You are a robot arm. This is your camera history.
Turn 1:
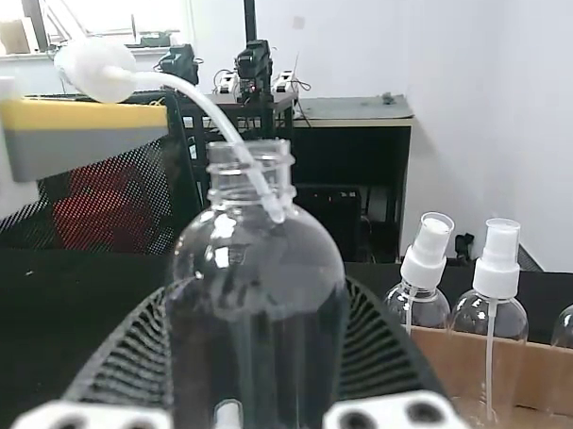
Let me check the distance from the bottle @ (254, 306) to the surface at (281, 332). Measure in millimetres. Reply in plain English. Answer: Somewhere around 9 millimetres.
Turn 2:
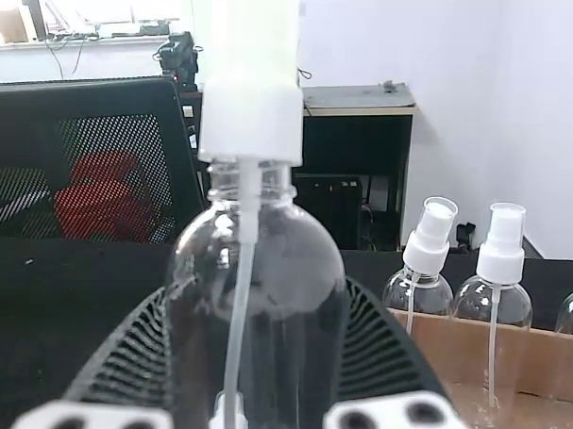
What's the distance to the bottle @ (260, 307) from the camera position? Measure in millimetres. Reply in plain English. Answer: About 96 millimetres from the camera.
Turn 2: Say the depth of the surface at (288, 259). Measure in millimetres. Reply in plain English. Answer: The camera is 99 millimetres from the surface at (288, 259).
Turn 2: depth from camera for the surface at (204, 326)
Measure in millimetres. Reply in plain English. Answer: The depth is 98 millimetres.
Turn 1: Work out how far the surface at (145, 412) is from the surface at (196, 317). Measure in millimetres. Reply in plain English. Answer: Roughly 27 millimetres.
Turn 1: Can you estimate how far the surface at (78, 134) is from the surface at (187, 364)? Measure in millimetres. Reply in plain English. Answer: Best guess: 91 millimetres.
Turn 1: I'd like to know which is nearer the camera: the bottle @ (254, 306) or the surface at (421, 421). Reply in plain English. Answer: The surface at (421, 421) is closest.
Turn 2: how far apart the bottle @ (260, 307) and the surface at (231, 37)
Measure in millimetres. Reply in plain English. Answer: About 60 millimetres apart.
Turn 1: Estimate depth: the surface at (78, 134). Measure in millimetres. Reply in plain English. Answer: Roughly 146 millimetres.
